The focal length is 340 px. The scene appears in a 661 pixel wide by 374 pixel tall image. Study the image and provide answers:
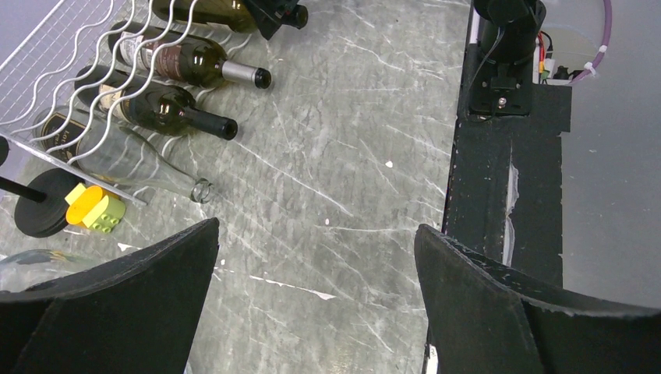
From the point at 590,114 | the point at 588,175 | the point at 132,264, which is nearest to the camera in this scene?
the point at 132,264

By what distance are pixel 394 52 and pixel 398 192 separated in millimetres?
225

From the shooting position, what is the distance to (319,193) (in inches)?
17.06

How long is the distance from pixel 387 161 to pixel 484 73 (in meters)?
0.170

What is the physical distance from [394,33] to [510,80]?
190 millimetres

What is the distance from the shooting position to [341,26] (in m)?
0.543

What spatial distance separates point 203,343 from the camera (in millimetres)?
391

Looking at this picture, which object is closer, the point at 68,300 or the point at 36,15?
the point at 68,300

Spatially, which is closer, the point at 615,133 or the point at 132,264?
the point at 132,264

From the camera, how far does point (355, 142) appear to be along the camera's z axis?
0.451m

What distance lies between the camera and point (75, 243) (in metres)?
0.493

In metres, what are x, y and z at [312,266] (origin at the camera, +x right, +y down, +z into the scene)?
(-0.021, 0.091, 0.398)

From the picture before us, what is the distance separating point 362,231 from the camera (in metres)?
0.400

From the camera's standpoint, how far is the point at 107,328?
73 millimetres

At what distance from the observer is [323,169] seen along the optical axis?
0.446m

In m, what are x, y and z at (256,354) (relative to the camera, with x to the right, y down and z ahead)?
(-0.081, 0.184, 0.372)

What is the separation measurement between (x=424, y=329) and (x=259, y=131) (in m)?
0.341

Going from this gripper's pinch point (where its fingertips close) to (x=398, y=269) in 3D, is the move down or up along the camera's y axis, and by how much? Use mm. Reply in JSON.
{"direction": "down", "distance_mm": 72}

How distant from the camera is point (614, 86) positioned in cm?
39.5

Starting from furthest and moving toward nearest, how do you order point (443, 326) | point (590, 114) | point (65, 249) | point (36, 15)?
point (36, 15) > point (65, 249) > point (590, 114) > point (443, 326)

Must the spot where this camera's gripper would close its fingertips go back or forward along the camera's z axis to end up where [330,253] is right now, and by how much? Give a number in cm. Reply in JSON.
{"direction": "forward", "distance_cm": 24.9}

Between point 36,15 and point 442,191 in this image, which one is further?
point 36,15

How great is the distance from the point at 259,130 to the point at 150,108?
5.96 inches

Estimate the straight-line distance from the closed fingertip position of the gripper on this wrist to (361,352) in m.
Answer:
0.255

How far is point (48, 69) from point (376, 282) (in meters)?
0.576

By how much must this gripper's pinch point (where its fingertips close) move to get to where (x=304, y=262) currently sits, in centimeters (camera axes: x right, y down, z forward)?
(-2.4, 7.1, 25.3)

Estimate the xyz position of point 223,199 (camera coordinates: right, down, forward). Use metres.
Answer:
(-0.146, 0.015, 0.463)
